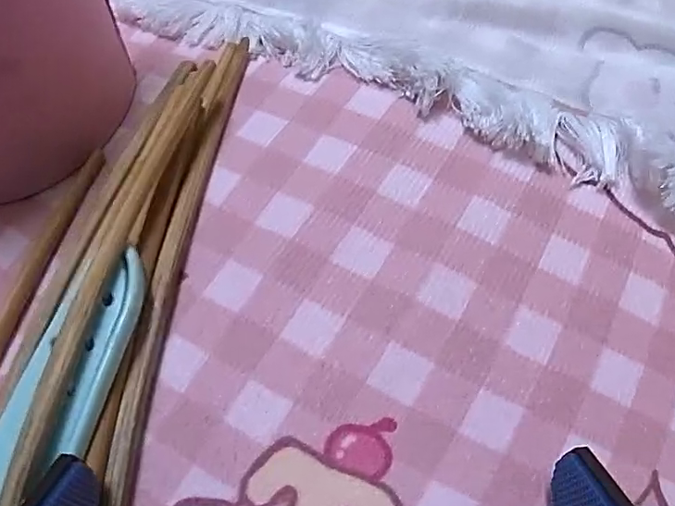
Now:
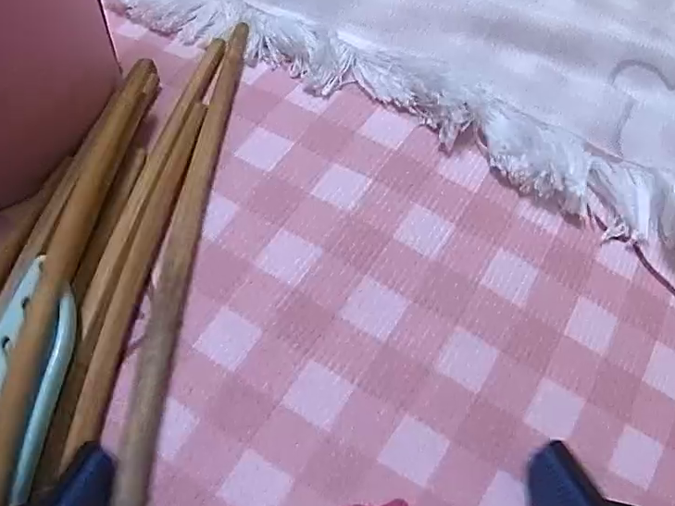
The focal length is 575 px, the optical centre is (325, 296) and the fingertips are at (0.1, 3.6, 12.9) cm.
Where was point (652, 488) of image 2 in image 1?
[634, 405]
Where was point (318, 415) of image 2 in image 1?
[312, 345]
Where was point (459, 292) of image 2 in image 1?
[437, 234]
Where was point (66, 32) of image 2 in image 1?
[83, 42]
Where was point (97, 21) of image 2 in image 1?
[111, 31]
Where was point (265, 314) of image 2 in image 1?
[265, 262]
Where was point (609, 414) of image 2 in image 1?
[587, 338]
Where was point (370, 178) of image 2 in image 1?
[356, 144]
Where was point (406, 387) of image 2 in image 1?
[391, 316]
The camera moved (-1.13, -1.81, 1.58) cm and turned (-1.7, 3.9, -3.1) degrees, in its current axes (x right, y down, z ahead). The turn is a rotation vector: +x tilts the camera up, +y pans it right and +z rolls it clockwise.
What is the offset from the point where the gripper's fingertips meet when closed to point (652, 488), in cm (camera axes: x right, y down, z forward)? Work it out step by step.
In image 1: (634, 405)
Lens distortion: too large to triangulate
Estimated depth ≈ 11.3 cm
Right of the camera ≈ 7.6 cm
Down from the camera ≈ 4.5 cm
Offset = (right, down, depth) − fingertips = (7.6, 4.5, 11.3) − (0.1, 3.6, 12.9) = (7.5, 0.9, -1.6) cm
Between the fingers? no
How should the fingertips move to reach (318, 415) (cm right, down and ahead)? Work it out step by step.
In image 1: (312, 345)
Lens distortion: small
With the camera's turn undone = (312, 345) rotated by (1.7, -3.9, 3.1) degrees = (271, 326)
Disparity in y = 326 − 415 = -89 px
Pixels from centre = 326 − 296 = 30 px
Depth = (focal length × move down − pixels from centre × move ahead) ÷ disparity = (575 × (-1.81) − 30 × 1.58) ÷ (-89) = (-1040.75 − 47.4) ÷ (-89) = -1088.15 ÷ (-89) = 12.2 cm
Right of the camera = (x − centre x) × depth ÷ focal length = (318 − 325) × 12.2 ÷ 575 = -0.1 cm
Down from the camera = (y − centre y) × depth ÷ focal length = (415 − 296) × 12.2 ÷ 575 = 2.5 cm
Offset = (right, down, depth) − fingertips = (-0.1, 2.5, 12.2) − (0.1, 3.6, 12.9) = (-0.2, -1.1, -0.7) cm
Between the fingers? maybe
